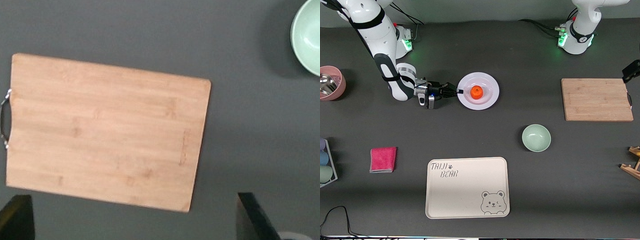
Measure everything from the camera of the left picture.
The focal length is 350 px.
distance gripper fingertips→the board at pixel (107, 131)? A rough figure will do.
43 centimeters
